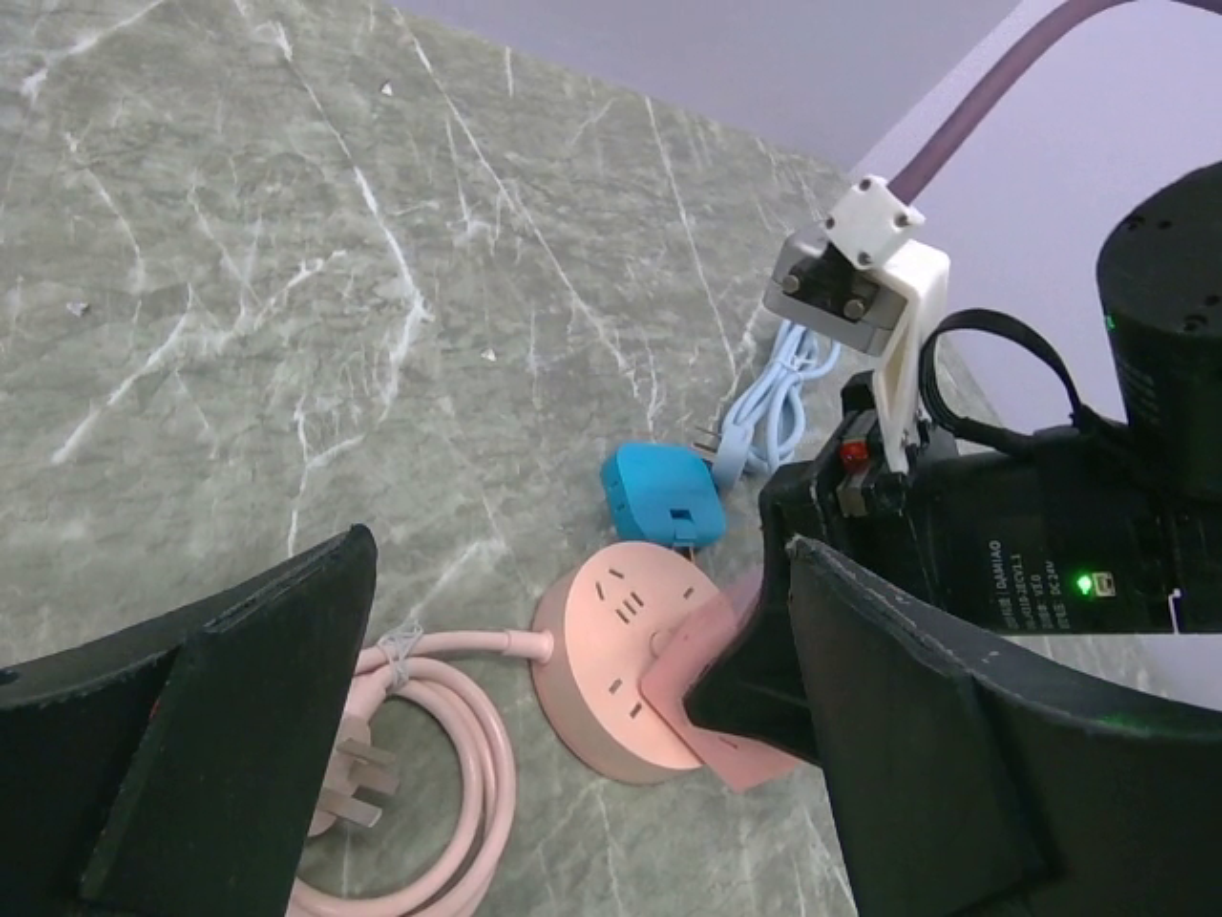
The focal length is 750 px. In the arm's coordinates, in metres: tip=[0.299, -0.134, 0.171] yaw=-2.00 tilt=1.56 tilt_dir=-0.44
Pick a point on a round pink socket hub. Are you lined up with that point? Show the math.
Round pink socket hub: at (613, 612)
Going straight down, the gripper lands at: (349, 747)
Error right in the image ≈ 0.092 m
Error up in the image ≈ 0.070 m
Image right, in the arm's axes = (cos(yaw), sin(yaw)) = (cos(-2.00), sin(-2.00)) = (-0.416, -0.909)
Image up, in the arm's axes = (-sin(yaw), cos(yaw)) = (0.909, -0.416)
Move = error right * image right + error up * image up = 0.092 * (-0.416, -0.909) + 0.070 * (0.909, -0.416) = (0.025, -0.113) m
Goal = tip + move = (0.299, -0.134) + (0.025, -0.113) = (0.324, -0.247) m
Length of the move = sqrt(0.025^2 + (-0.113)^2) = 0.116 m
Lined up (within 0.02 m)? 0.116 >= 0.02, so no
